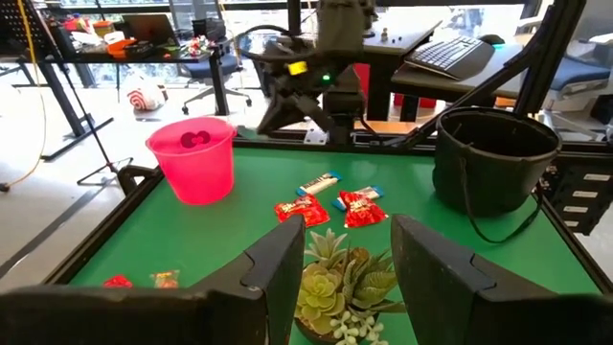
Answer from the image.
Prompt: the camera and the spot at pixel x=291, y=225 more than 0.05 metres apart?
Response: yes

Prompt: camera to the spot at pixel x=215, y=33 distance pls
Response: Somewhere near 210.8 centimetres.

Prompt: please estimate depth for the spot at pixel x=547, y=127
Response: It's 48.9 centimetres away.

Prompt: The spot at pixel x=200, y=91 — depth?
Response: Close to 335.1 centimetres.

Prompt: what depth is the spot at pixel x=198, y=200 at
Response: About 56.0 centimetres from the camera.

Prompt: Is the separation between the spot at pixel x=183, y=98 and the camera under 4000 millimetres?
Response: yes

